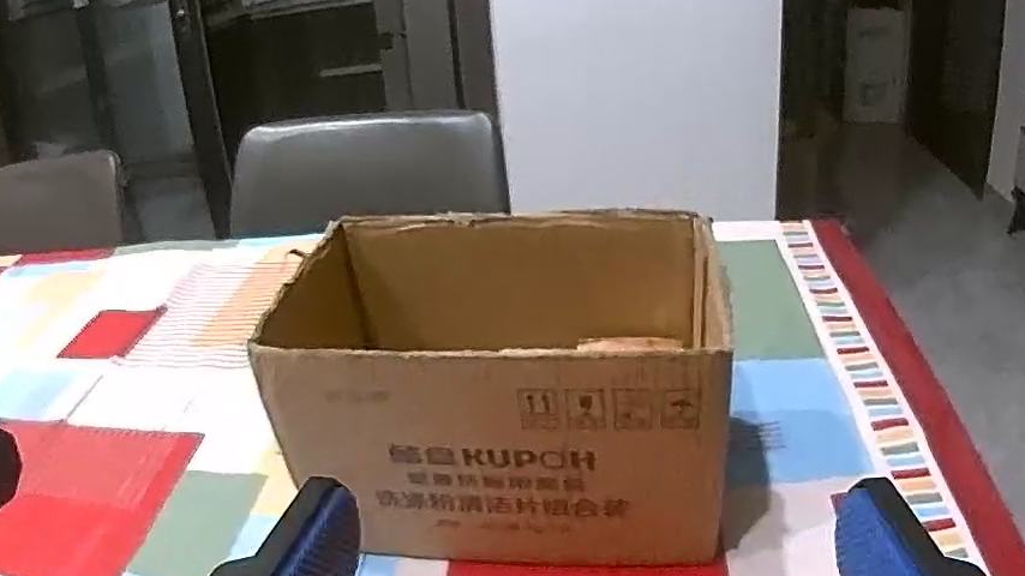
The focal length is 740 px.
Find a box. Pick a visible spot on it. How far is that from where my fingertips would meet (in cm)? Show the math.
Where the fingertips would meet: at (603, 483), depth ≈ 12.9 cm
Box: at (423, 371), depth ≈ 32.2 cm
Forward = object depth - fingertip depth = 32.2 - 12.9 = 19.3 cm
Right of the fingertips ≈ -7.8 cm
Down from the fingertips ≈ 0.4 cm
Straight-line distance = √(forward² + right² + down²) = √(19.3² + (-7.8)² + 0.4²) = 20.8 cm
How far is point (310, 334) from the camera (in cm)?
39.8
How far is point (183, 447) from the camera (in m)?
0.484
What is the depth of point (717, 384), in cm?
31.8
